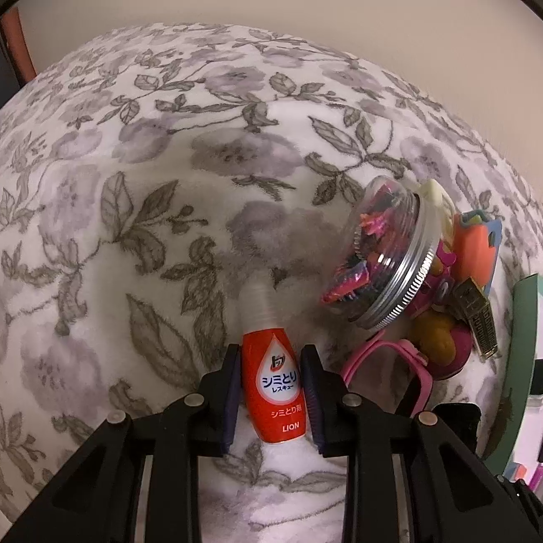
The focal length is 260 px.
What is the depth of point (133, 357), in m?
0.120
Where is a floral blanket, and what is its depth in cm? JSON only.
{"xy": [166, 163], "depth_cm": 15.5}
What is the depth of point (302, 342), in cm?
13.3
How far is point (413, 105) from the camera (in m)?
0.215
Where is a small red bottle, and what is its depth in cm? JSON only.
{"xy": [271, 378], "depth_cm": 10.6}
